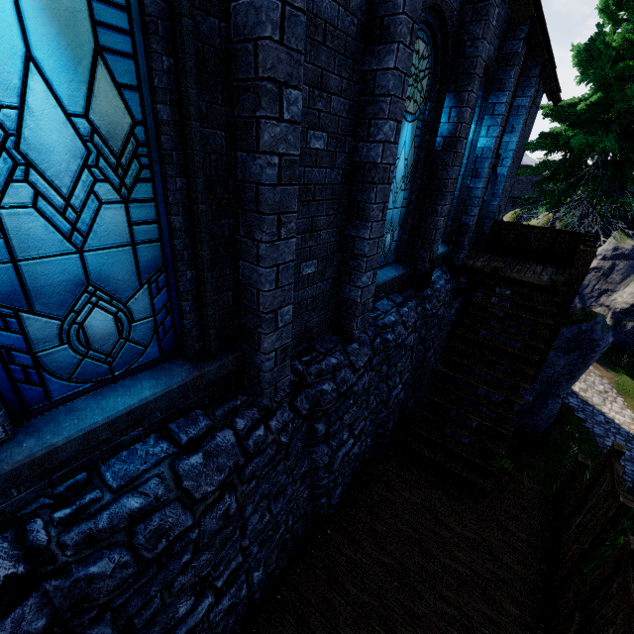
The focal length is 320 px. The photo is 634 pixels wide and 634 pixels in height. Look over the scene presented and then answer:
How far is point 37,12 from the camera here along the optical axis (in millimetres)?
1700

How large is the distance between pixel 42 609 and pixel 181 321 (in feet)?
7.54

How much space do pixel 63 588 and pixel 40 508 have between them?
0.60 m

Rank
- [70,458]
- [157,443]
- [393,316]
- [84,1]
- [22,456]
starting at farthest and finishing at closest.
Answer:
[393,316] > [157,443] > [70,458] > [22,456] > [84,1]

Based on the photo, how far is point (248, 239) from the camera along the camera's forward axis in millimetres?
3020

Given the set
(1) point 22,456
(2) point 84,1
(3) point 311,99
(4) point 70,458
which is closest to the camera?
(2) point 84,1

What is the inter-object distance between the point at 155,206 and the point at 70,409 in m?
1.71

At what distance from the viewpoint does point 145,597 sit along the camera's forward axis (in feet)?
9.00

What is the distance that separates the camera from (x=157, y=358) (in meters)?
2.96

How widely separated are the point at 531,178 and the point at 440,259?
36.2 metres

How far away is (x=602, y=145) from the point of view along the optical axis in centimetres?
962

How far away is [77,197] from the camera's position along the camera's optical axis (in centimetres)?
210

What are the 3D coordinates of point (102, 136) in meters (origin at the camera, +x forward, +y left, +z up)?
(2.10, 1.42, 1.20)

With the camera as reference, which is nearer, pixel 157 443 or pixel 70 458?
pixel 70 458

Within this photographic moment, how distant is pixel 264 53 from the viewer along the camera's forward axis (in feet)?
7.55

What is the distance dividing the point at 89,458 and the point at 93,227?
191 centimetres

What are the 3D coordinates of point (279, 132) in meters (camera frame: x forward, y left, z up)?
(2.61, 0.31, 1.52)

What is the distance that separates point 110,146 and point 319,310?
3220 millimetres

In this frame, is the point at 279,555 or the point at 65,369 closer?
the point at 65,369

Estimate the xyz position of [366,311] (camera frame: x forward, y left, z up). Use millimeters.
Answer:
(5148, -796, 88)

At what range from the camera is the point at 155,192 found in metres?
2.47

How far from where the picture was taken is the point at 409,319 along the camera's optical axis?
6.73m

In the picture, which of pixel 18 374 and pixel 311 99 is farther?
pixel 311 99
